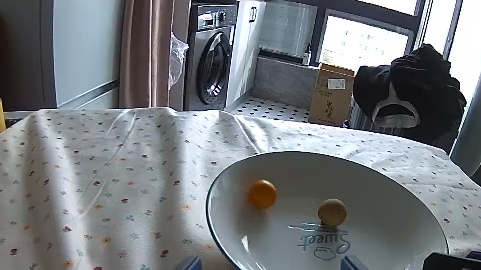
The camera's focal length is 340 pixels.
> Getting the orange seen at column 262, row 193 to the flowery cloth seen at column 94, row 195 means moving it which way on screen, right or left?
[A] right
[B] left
B
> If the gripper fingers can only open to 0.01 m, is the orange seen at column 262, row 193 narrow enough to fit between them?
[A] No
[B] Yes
A
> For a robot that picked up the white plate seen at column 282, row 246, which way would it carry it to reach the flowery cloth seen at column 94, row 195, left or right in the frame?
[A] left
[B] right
A
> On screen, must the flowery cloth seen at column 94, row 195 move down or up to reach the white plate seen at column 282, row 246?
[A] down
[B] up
A
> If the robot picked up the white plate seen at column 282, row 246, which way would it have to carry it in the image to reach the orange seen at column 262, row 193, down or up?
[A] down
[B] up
B
